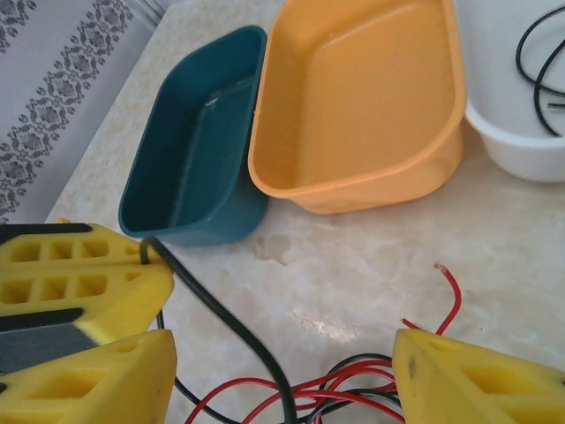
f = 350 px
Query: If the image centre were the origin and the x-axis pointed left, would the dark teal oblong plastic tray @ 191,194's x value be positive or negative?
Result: positive
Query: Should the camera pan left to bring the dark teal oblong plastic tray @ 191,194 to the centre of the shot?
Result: yes
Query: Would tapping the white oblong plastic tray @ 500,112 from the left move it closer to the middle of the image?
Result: no
